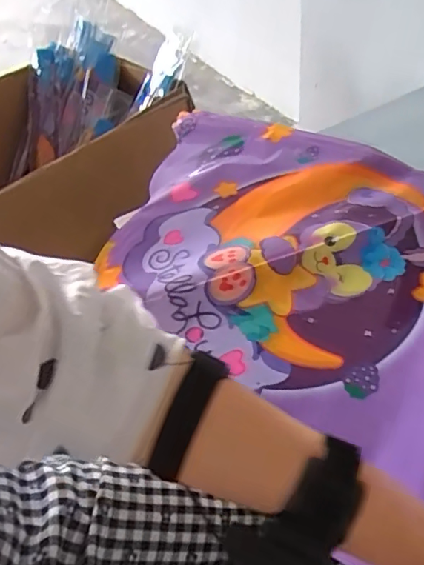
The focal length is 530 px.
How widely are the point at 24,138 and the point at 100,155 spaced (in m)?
0.395

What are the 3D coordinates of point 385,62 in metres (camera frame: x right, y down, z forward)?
(0.469, -0.595, 1.363)

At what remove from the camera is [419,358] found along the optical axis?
56.3 cm

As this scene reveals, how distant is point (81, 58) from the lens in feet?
4.424

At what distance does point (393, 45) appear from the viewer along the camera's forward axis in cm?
128.7

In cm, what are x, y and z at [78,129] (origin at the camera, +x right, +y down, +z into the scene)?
(-33.4, -38.2, 132.2)

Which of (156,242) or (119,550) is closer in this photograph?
(119,550)

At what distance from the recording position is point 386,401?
536mm

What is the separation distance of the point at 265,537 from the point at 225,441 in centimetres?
5.7

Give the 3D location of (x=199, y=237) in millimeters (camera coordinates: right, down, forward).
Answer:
(-18, -63, 737)

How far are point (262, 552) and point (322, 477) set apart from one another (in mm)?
56

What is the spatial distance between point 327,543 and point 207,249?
44.9cm

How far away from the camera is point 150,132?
1.063 m

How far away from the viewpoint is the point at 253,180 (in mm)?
800

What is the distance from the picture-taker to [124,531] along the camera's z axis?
46.2 cm

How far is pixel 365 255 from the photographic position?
2.158ft

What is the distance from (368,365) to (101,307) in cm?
35.1

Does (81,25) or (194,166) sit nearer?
(194,166)

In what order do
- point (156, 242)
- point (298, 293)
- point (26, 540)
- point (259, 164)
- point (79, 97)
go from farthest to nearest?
point (79, 97)
point (259, 164)
point (156, 242)
point (298, 293)
point (26, 540)

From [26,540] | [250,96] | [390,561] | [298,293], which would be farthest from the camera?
[250,96]

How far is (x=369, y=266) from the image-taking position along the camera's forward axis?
658mm

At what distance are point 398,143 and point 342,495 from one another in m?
0.702

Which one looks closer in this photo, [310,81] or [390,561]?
[390,561]
